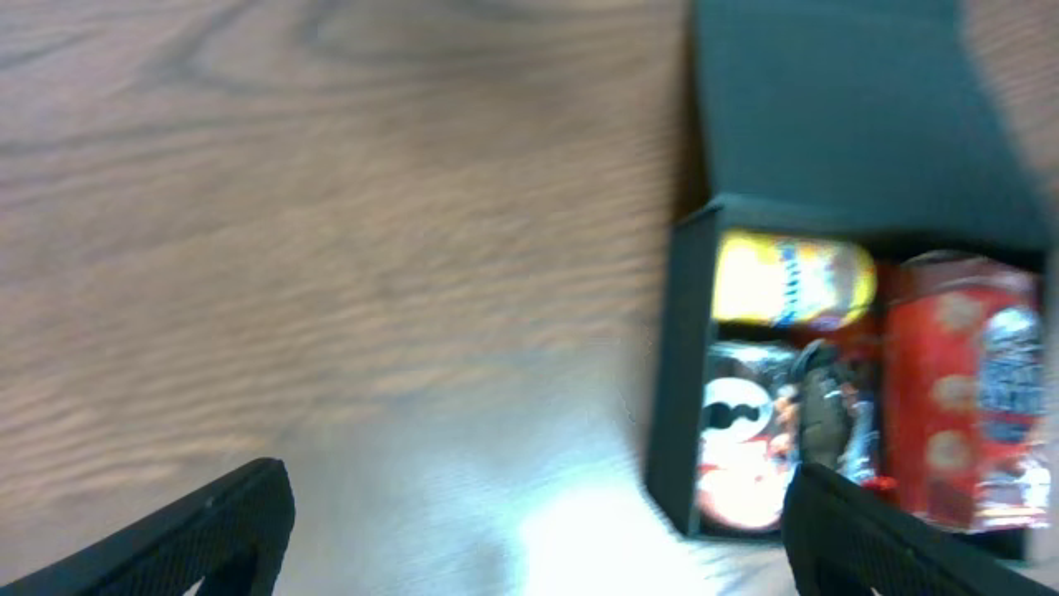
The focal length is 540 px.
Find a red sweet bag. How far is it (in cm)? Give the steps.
Location: (965, 391)
Endpoints: (954, 257), (972, 530)
Size in pixels = sqrt((972 - 954)^2 + (530 - 257)^2) = 274 px
Real size ≈ 13.9 cm
Distance = focal length * real size / size in pixels = 540 * 13.9 / 274 = 27.4 cm
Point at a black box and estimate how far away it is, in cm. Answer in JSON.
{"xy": [862, 156], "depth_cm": 30.6}
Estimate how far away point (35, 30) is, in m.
0.34
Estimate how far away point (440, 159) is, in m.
0.35
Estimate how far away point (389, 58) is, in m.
0.35
